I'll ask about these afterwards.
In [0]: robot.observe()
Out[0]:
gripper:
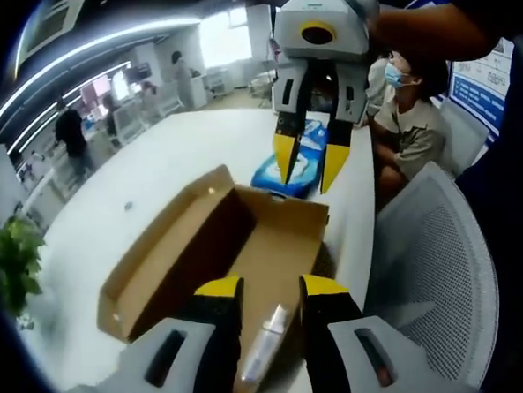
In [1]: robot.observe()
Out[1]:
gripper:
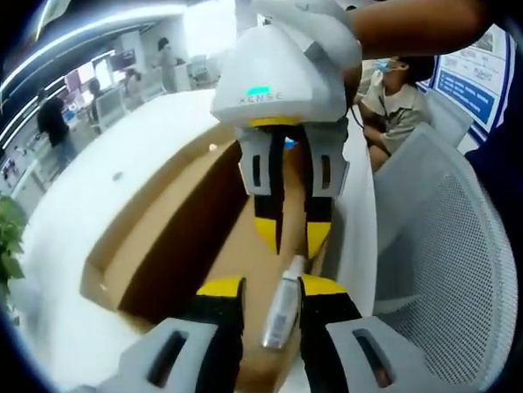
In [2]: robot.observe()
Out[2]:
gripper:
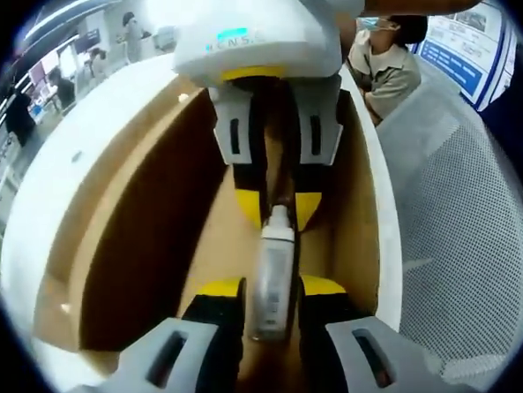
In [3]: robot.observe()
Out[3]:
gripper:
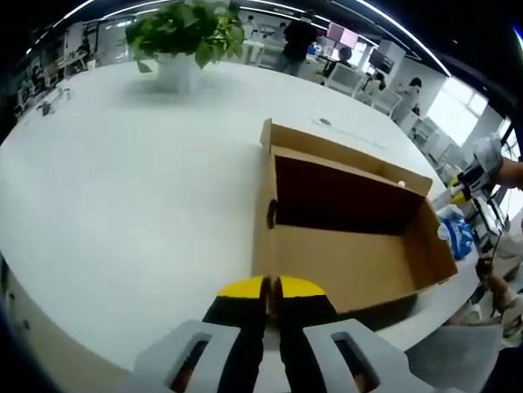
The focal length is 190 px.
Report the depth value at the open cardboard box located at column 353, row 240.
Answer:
9.8 inches
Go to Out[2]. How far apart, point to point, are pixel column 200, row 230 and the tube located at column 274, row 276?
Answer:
3.4 inches
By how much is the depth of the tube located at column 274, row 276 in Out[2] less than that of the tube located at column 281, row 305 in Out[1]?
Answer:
1.6 inches
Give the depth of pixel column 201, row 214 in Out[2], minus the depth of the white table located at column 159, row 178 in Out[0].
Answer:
-13.0 inches
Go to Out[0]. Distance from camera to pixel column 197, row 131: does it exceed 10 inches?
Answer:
yes
